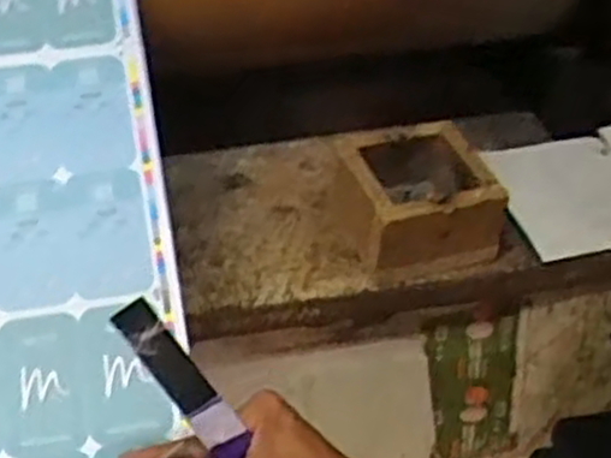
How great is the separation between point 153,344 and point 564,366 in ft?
1.806

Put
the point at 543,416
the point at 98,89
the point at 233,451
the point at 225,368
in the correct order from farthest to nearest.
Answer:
1. the point at 543,416
2. the point at 225,368
3. the point at 98,89
4. the point at 233,451

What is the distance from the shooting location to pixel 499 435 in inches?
37.96

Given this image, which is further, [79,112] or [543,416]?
[543,416]

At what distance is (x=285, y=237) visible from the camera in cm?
88.2

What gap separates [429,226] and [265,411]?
30.2 centimetres

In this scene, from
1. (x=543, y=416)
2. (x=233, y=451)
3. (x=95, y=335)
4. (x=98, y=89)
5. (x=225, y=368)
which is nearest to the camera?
(x=233, y=451)

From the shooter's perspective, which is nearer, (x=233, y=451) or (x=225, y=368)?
(x=233, y=451)

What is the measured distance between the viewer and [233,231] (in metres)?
0.881

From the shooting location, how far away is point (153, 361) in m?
0.518

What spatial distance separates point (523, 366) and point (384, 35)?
363mm

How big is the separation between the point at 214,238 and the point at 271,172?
121 millimetres

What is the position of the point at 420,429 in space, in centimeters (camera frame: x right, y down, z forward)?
(11.5, 20.2, 94.8)

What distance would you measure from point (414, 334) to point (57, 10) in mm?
437

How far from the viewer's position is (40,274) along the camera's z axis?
0.628 metres

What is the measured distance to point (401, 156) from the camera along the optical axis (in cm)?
89.9

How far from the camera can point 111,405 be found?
0.601 m

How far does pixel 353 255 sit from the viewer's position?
862 mm

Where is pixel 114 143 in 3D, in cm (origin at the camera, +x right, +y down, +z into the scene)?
(-14.2, -6.3, 67.0)

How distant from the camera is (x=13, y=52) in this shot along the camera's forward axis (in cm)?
69.3

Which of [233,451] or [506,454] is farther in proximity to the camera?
[506,454]

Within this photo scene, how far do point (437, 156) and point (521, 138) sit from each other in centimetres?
13.5

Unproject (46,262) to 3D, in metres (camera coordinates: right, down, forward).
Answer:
(-0.182, 0.024, 0.632)
